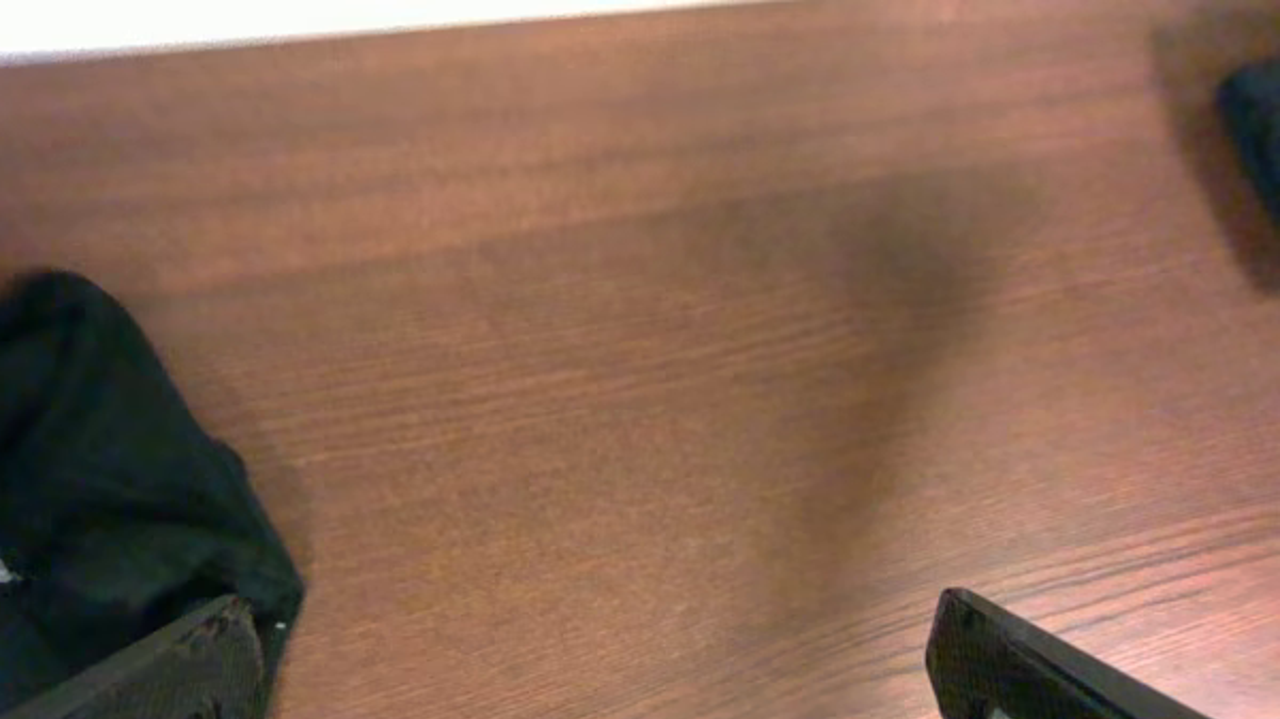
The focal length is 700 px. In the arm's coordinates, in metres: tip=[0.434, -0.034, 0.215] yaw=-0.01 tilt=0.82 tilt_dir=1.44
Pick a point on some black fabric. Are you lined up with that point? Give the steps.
Black fabric: at (73, 470)
Spot straight below the gripper: (524, 635)
Gap right in the picture ~ -0.184 m
Gap up in the picture ~ 0.058 m
Picture right, in the arm's axes = (cos(yaw), sin(yaw)) = (cos(-0.01), sin(-0.01)) = (1.000, -0.010)
Picture up, in the arm's axes = (-sin(yaw), cos(yaw)) = (0.010, 1.000)
Move = gap right * picture right + gap up * picture up = -0.184 * (1.000, -0.010) + 0.058 * (0.010, 1.000) = (-0.183, 0.060) m
New position = tip + move = (0.434, -0.034) + (-0.183, 0.060) = (0.251, 0.026) m
Length of the move = sqrt((-0.183)**2 + 0.060**2) = 0.193 m
Lined up (within 0.02 m)? 0.193 >= 0.02, so no
